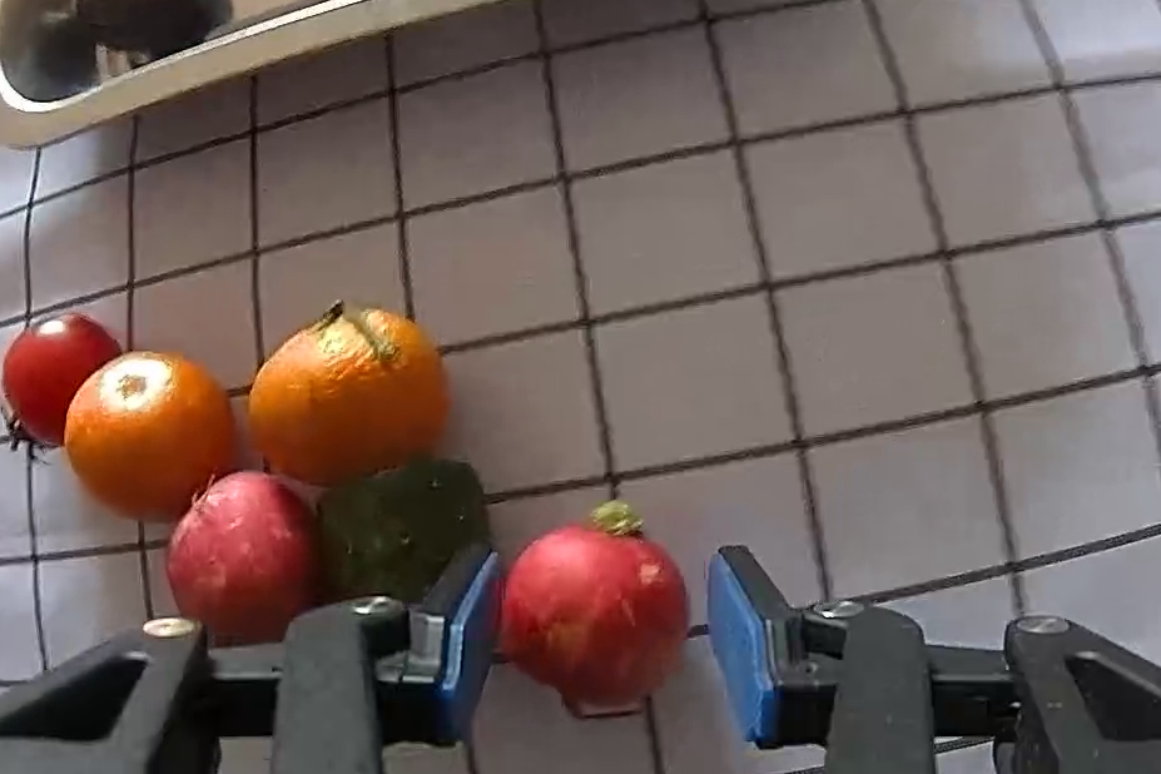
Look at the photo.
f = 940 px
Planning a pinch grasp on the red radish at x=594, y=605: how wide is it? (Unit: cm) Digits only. 3.4
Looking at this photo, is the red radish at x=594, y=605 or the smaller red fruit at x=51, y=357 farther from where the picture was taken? smaller red fruit
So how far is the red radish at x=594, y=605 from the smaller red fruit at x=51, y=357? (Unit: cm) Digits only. 14.8
